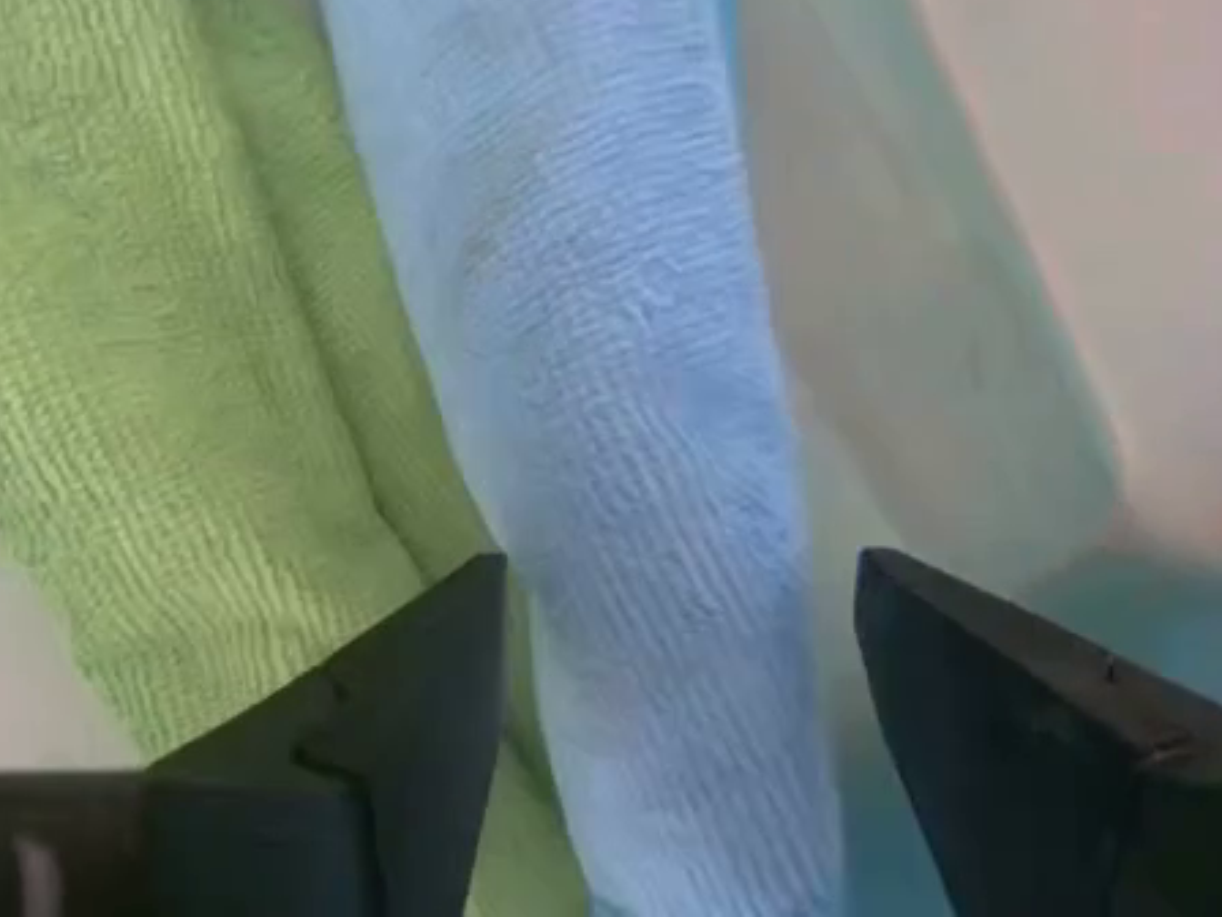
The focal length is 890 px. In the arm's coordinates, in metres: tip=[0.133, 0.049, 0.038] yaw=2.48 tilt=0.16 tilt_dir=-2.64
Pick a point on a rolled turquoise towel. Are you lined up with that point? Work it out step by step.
Rolled turquoise towel: pixel (598, 345)
Where the gripper would land: (673, 566)
Gap right in the image: about -0.010 m
Gap up in the image: about 0.028 m
Image right, in the arm's axes = (cos(yaw), sin(yaw)) = (cos(2.48), sin(2.48)) = (-0.789, 0.614)
Image up, in the arm's axes = (-sin(yaw), cos(yaw)) = (-0.614, -0.789)
Move = gap right * image right + gap up * image up = -0.010 * (-0.789, 0.614) + 0.028 * (-0.614, -0.789) = (-0.009, -0.028) m
New position = tip + move = (0.133, 0.049) + (-0.009, -0.028) = (0.124, 0.021) m
Distance to move = sqrt((-0.009)^2 + (-0.028)^2) = 0.029 m
Lined up (within 0.02 m)? 0.029 >= 0.02, so no
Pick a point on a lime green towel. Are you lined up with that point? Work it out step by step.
Lime green towel: pixel (23, 290)
Where the gripper would land: (673, 566)
Gap right in the image: about -0.086 m
Gap up in the image: about 0.034 m
Image right, in the arm's axes = (cos(yaw), sin(yaw)) = (cos(2.48), sin(2.48)) = (-0.789, 0.614)
Image up, in the arm's axes = (-sin(yaw), cos(yaw)) = (-0.614, -0.789)
Move = gap right * image right + gap up * image up = -0.086 * (-0.789, 0.614) + 0.034 * (-0.614, -0.789) = (0.047, -0.080) m
New position = tip + move = (0.133, 0.049) + (0.047, -0.080) = (0.180, -0.031) m
Distance to move = sqrt(0.047^2 + (-0.080)^2) = 0.093 m
Lined up (within 0.02 m)? 0.093 >= 0.02, so no
